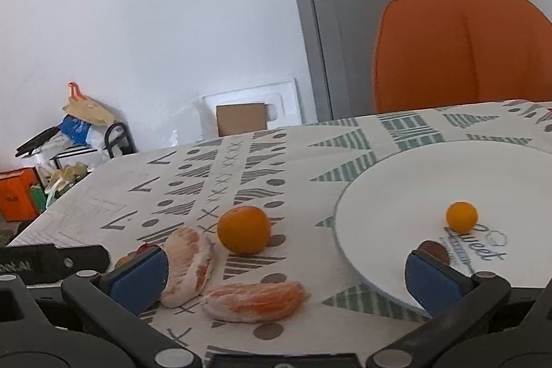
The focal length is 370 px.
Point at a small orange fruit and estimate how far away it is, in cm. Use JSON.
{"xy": [244, 228], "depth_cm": 27.9}
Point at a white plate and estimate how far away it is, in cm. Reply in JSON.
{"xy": [546, 219], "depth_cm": 22.7}
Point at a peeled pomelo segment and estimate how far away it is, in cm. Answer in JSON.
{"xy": [233, 302], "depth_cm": 22.0}
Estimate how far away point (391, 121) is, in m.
0.486
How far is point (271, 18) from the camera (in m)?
1.589
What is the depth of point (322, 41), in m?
1.612
